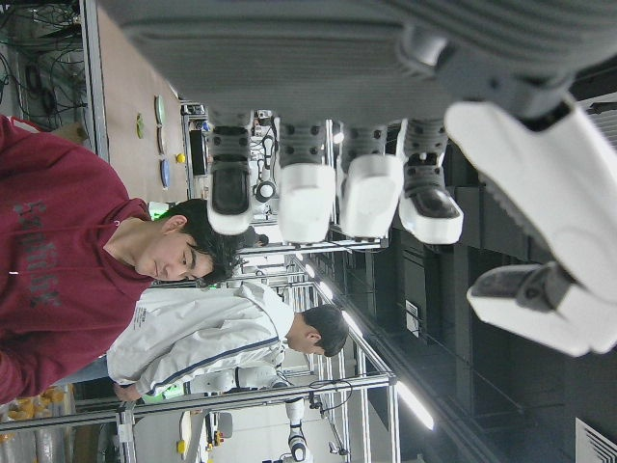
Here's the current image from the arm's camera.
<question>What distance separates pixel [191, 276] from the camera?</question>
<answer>1151 millimeters.</answer>
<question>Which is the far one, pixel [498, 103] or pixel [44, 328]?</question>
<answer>Pixel [44, 328].</answer>
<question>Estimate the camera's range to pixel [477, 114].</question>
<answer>92 millimeters.</answer>
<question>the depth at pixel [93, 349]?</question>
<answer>1122 millimeters.</answer>
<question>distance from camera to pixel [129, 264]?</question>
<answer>1145 millimeters.</answer>
